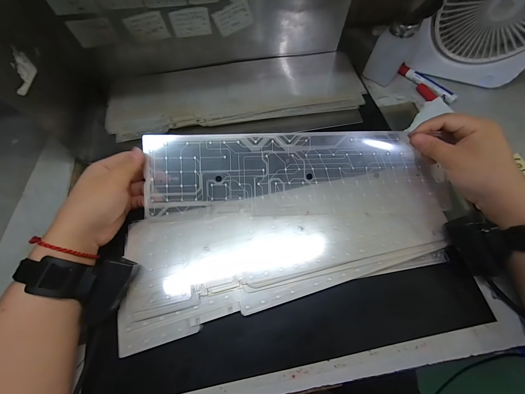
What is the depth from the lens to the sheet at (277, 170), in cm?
31.5
